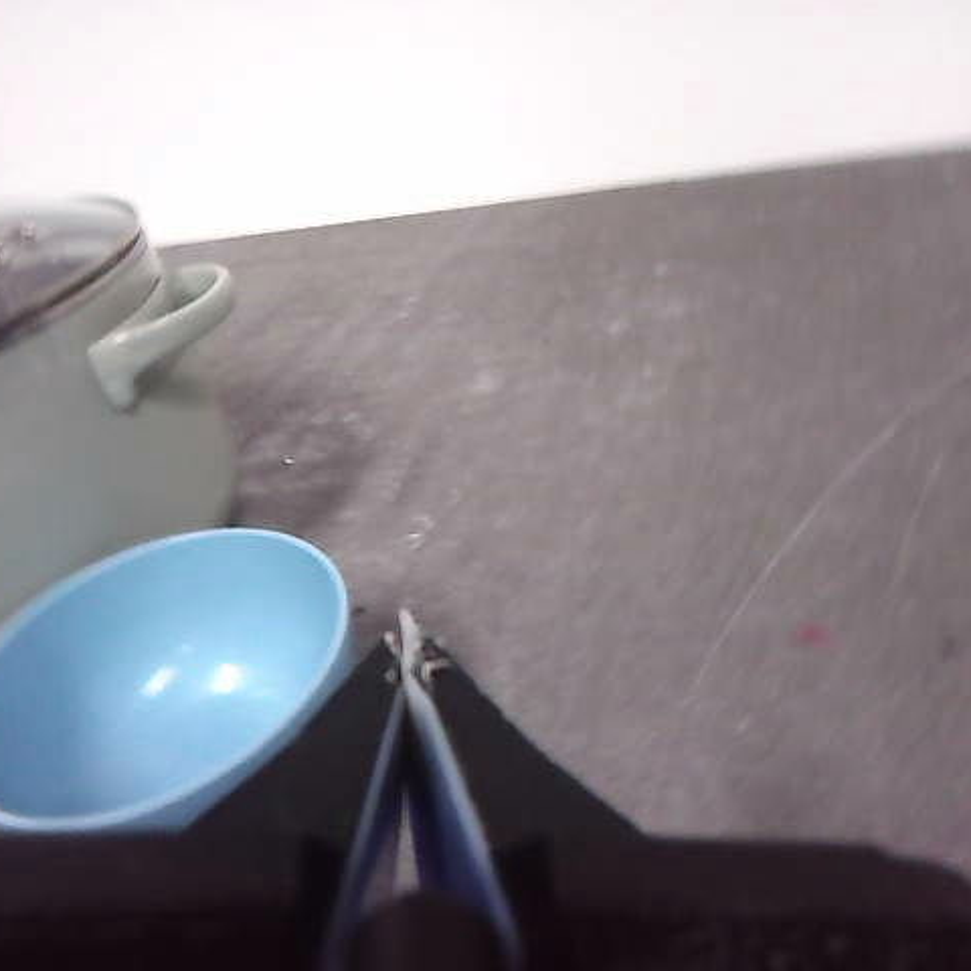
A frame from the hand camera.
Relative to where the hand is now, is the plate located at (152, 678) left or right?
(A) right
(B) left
B
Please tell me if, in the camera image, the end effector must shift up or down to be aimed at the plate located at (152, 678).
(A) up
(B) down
B
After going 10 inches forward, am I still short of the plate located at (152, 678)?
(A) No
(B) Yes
A
